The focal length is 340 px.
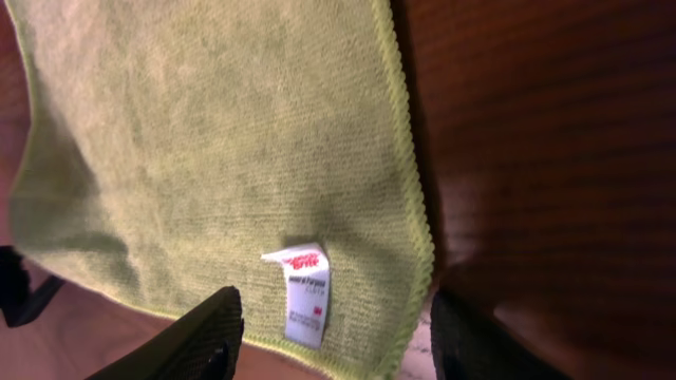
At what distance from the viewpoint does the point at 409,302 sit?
9.2 cm

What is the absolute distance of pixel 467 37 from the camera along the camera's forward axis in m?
0.083

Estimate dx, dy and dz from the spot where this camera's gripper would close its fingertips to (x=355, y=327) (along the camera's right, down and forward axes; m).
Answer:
(0.006, 0.007, 0.009)

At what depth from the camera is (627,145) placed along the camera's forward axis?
0.068 metres

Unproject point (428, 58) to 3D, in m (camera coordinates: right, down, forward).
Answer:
(0.024, -0.034, 0.089)

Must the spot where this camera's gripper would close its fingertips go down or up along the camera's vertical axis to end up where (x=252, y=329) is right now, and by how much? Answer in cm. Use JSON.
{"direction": "down", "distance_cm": 2.2}

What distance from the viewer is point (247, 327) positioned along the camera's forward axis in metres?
0.139

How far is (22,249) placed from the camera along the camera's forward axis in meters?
0.272

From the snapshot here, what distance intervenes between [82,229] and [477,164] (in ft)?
0.855

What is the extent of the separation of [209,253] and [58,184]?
18.7 cm

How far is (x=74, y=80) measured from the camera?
222 mm

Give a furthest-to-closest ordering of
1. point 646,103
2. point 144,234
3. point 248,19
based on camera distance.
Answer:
1. point 144,234
2. point 248,19
3. point 646,103

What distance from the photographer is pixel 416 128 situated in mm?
94

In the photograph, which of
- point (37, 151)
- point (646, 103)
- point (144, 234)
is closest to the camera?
point (646, 103)

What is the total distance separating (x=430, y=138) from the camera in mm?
92

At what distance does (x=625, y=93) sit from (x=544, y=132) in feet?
0.050

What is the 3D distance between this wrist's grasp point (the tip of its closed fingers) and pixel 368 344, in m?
0.015

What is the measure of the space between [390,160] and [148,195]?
144mm

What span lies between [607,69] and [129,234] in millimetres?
230

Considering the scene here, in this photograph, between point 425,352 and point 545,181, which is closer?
point 545,181

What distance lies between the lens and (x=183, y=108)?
0.497 ft

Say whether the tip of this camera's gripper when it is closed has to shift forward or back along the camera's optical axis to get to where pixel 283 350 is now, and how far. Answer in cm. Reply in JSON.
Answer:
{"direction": "forward", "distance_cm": 2.8}

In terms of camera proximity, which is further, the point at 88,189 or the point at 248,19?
the point at 88,189

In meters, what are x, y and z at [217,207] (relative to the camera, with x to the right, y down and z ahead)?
(-0.050, 0.008, 0.145)

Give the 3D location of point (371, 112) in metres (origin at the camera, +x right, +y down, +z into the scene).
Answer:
(0.010, -0.021, 0.097)

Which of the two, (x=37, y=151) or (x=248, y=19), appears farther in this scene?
(x=37, y=151)
